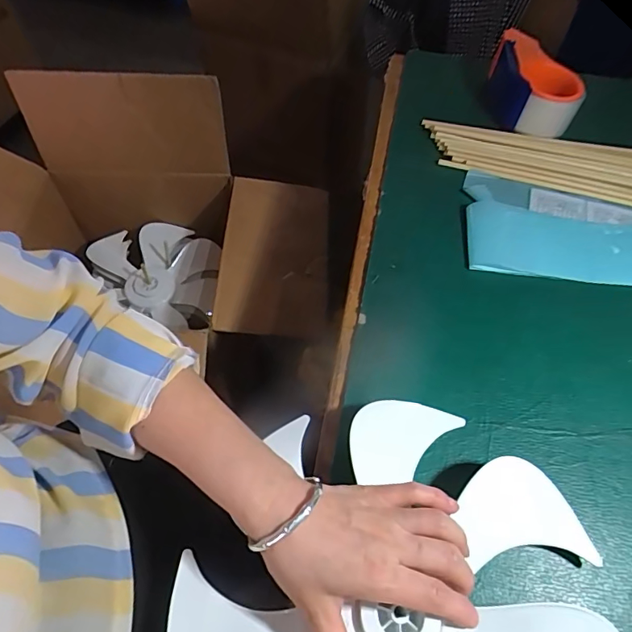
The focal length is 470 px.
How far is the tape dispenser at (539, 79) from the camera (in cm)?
58.8
